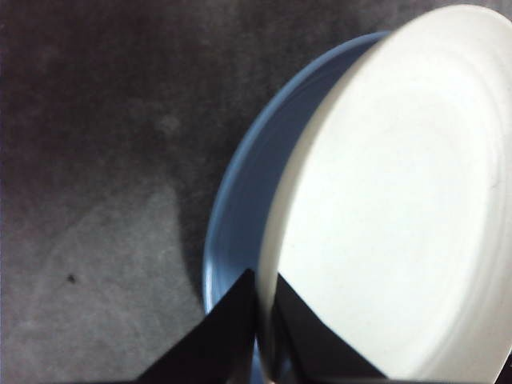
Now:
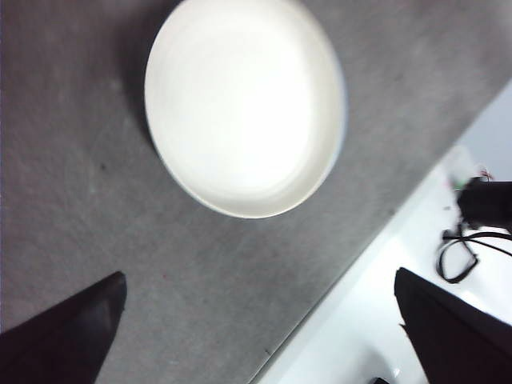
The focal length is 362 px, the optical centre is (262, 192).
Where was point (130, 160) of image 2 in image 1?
[137, 269]
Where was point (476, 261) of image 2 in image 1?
out of view
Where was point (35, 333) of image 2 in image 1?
on the gripper
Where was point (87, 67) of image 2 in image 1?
[129, 63]
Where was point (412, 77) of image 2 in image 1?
out of view
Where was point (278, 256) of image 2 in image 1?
out of view
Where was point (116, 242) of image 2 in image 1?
out of view
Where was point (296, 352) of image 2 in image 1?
out of view
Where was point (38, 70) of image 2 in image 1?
[13, 26]
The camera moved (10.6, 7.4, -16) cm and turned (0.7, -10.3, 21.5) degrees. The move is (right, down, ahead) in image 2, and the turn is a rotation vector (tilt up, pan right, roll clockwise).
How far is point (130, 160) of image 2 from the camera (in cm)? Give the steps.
In image 1: (137, 269)
Lens distortion: small
Without the rotation = (137, 269) rotated by (-0.7, 10.3, -21.5) degrees = (240, 298)
Disparity in y = 298 - 160 = 138 px
Pixels from centre = 298 - 192 = 106 px
Depth = (focal length * move down - pixels from centre * move ahead) / disparity = (362 * 7.4 - 106 * (-16)) / 138 = (2678.8 - (-1696)) / 138 = 4374.8 / 138 = 31.7 cm
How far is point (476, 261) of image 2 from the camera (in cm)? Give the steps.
In image 1: out of view, so can't triangulate
Depth ≈ 51.3 cm
